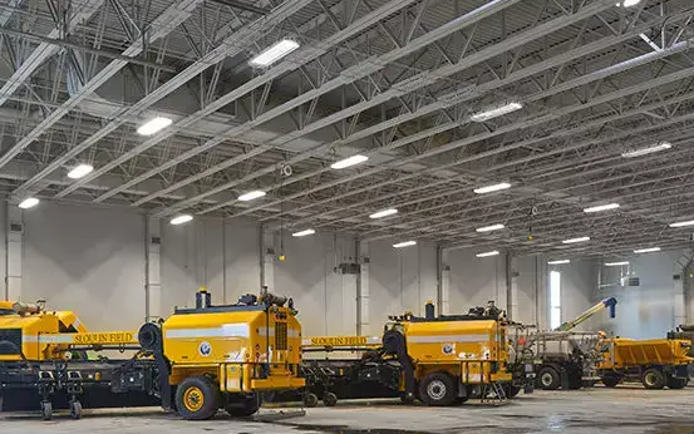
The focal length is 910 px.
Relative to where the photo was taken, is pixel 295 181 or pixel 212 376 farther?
pixel 295 181

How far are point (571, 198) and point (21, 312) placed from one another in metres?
18.3

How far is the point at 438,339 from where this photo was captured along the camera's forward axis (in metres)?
23.7

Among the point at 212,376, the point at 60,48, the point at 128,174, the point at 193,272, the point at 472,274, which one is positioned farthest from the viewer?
the point at 472,274

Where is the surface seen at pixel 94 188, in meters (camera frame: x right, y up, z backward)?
(-8.34, 0.93, -30.22)

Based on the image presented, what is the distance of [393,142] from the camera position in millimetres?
23966

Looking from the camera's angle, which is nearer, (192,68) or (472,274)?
(192,68)

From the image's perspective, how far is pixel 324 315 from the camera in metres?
38.3

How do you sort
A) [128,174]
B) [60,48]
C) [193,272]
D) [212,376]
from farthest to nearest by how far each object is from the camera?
[193,272]
[128,174]
[212,376]
[60,48]

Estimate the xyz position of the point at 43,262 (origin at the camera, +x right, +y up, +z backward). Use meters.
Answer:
(-10.31, -1.56, -31.00)

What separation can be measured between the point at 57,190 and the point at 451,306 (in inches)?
774

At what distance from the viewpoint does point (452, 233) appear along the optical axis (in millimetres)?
40058

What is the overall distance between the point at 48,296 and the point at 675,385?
23.0 meters

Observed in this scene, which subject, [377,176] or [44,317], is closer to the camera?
[44,317]

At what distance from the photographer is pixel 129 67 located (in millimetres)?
20297

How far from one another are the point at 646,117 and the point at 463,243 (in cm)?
2110

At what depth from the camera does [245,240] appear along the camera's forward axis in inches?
1422

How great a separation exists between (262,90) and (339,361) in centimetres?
750

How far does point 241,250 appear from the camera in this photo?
35953mm

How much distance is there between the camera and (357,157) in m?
23.8

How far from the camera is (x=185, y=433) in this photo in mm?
16140

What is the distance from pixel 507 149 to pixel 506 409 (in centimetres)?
690

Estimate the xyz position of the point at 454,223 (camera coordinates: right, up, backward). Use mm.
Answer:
(4420, -287, -36978)
